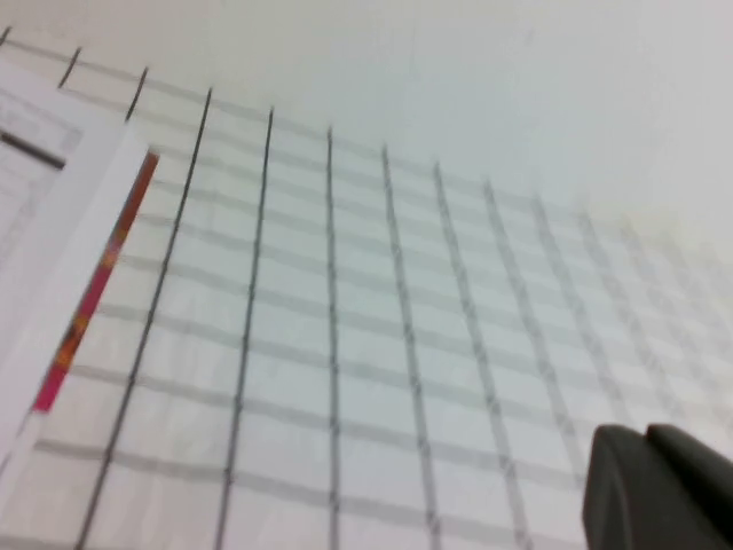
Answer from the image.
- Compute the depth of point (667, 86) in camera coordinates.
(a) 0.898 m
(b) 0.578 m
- (b) 0.578 m
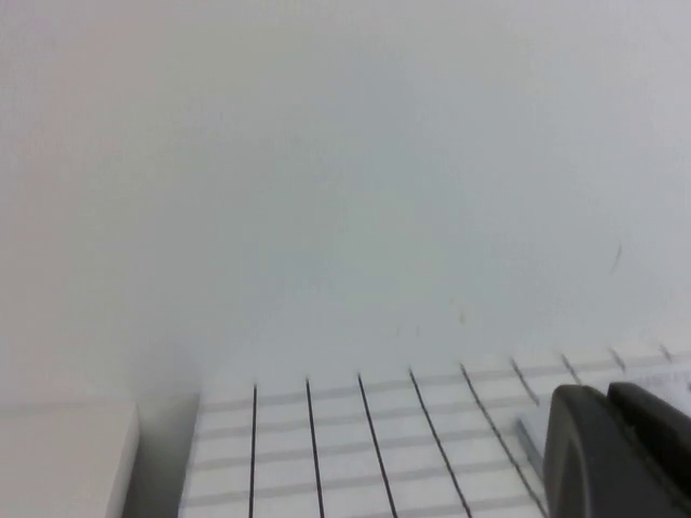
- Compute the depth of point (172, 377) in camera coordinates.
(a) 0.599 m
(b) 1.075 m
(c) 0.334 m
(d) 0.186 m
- (a) 0.599 m
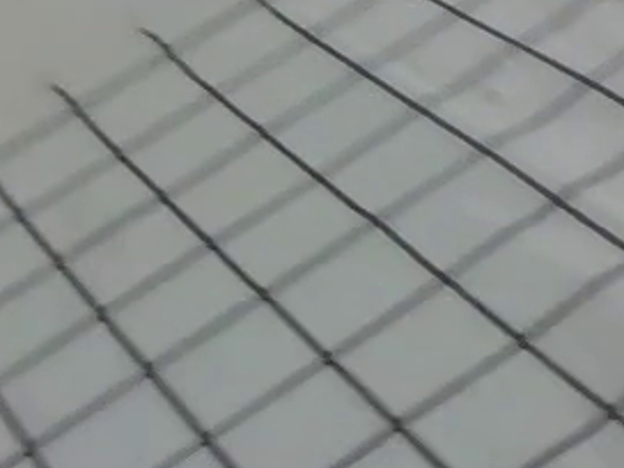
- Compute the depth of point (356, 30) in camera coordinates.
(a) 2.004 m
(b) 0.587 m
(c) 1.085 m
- (b) 0.587 m
